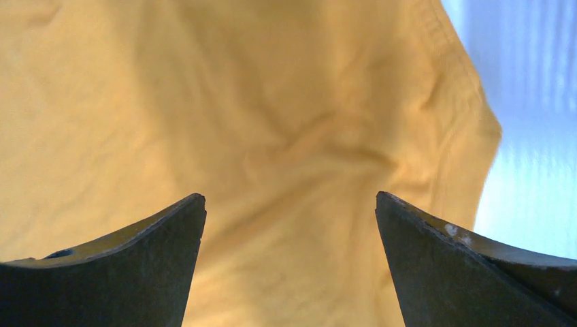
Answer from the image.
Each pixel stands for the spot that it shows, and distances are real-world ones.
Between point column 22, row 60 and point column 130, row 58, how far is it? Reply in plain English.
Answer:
It's about 86 millimeters.
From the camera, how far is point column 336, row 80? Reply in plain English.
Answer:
Point column 336, row 80 sits about 167 millimeters away.
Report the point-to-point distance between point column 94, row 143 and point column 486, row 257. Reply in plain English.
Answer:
roughly 245 millimeters
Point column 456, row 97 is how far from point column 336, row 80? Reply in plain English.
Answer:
They're about 66 millimeters apart.
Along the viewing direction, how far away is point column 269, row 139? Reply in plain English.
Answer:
About 188 millimeters.
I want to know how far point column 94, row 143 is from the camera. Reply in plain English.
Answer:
216 millimeters, roughly.
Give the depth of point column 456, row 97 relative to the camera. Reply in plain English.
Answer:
The camera is 158 millimeters from point column 456, row 97.
